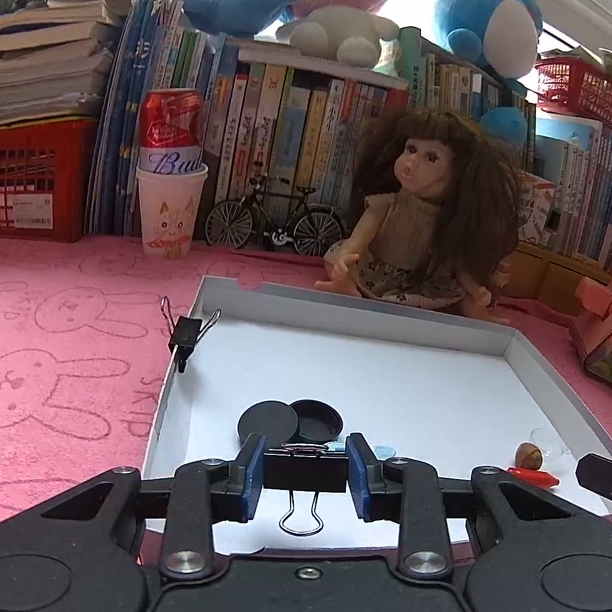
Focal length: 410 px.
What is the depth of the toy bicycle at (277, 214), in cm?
49.9
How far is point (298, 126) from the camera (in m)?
0.451
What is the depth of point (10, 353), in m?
0.229
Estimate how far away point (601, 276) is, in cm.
53.8
